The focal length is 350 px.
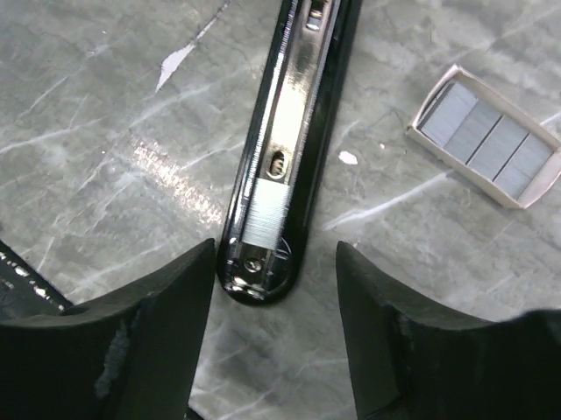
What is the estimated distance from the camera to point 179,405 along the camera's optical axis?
0.102m

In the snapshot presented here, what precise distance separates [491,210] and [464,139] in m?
0.034

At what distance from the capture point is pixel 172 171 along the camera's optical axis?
154mm

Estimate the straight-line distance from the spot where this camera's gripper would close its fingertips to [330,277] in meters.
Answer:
0.027

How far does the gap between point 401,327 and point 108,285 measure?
0.141 meters

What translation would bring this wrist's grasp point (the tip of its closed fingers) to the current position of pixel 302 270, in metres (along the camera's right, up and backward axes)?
(0.012, -0.009, -0.004)

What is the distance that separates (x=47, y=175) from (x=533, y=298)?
22.4 centimetres

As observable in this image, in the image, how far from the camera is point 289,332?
155mm

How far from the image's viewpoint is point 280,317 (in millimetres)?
155

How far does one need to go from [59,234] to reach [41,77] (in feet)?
0.238

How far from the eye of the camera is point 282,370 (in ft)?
0.511

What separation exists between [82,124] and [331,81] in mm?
113

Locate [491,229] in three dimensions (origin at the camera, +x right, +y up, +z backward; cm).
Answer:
(8.8, -0.9, -14.8)

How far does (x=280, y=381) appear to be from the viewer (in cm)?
15.6

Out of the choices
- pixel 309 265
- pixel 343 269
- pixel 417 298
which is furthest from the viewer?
pixel 309 265

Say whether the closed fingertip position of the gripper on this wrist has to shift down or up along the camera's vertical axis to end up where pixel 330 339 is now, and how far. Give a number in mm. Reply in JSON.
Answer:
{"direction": "down", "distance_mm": 40}

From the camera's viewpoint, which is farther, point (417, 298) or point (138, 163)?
point (138, 163)

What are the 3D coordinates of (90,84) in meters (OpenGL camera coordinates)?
(-0.089, 0.056, -0.154)

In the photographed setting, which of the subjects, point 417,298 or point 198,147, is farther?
point 198,147

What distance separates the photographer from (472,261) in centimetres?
14.9

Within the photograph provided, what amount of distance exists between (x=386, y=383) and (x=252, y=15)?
0.148 meters

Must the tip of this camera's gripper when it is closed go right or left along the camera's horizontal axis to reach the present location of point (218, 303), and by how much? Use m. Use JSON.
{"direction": "left", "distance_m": 0.026}

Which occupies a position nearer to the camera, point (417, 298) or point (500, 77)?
point (417, 298)

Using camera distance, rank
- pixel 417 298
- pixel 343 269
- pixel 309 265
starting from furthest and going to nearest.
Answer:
1. pixel 309 265
2. pixel 343 269
3. pixel 417 298

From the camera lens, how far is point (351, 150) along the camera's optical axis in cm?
15.0

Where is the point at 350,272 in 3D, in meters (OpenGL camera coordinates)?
(0.021, -0.022, -0.116)

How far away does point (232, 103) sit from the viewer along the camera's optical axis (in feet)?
0.497
